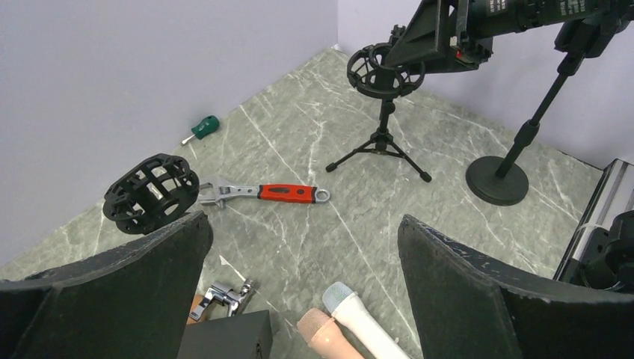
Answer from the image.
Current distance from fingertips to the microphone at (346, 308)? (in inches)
13.2 inches
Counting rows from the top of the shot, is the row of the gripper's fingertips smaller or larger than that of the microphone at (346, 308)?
Smaller
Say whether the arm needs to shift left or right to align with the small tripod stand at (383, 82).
Right
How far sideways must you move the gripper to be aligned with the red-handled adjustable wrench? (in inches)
Left: 1.3 inches
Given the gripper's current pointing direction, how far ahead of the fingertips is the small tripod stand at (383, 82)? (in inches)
10.6 inches
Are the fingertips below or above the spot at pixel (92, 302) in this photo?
Above
